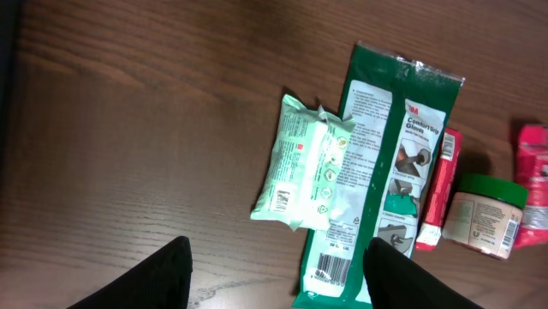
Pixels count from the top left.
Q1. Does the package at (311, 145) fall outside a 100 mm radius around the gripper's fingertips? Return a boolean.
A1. true

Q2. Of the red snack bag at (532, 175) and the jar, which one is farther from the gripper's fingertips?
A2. the red snack bag

